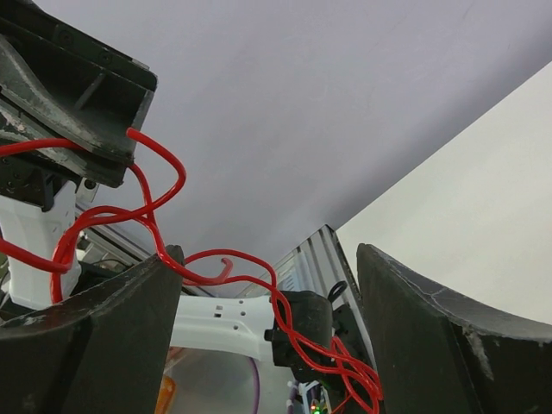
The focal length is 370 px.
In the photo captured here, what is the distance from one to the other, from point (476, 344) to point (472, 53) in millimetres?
681

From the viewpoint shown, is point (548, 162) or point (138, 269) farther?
point (548, 162)

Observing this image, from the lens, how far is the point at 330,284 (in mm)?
633

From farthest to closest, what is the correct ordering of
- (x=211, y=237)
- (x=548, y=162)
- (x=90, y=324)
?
(x=211, y=237) > (x=548, y=162) > (x=90, y=324)

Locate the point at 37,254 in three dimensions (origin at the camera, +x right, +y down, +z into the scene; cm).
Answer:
(-22.4, 4.4, 34.5)

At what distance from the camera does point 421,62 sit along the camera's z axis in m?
0.613

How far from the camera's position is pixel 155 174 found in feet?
2.201

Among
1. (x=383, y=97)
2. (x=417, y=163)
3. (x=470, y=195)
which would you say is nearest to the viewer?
(x=470, y=195)

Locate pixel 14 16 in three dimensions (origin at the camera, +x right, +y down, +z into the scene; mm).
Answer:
(-121, -88, 170)

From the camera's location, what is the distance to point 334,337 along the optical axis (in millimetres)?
464

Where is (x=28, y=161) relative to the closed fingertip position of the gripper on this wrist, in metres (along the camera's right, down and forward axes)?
(-0.189, -0.052, 0.135)

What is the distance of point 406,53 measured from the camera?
1.983 ft

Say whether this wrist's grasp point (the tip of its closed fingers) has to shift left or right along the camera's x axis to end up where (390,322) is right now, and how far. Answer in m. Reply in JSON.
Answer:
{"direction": "right", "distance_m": 0.036}

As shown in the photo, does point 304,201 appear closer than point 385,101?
No

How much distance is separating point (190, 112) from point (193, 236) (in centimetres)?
25.2

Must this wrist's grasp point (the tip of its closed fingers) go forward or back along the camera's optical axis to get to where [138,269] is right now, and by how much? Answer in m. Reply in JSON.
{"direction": "back", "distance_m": 0.037}

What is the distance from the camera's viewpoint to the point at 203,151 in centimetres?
65.7

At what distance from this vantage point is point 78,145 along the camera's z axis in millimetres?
122

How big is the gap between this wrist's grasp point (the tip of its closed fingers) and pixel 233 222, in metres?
0.594

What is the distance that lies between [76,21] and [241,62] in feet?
0.805

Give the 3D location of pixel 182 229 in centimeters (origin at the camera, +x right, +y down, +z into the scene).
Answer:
(-18.6, 4.5, 73.6)

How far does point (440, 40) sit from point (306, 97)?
230 mm

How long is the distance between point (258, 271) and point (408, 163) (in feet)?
1.231

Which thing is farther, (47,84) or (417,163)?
(417,163)

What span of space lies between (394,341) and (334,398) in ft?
1.393

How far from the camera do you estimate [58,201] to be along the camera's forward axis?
1.074 ft

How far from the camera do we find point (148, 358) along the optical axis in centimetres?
10.6
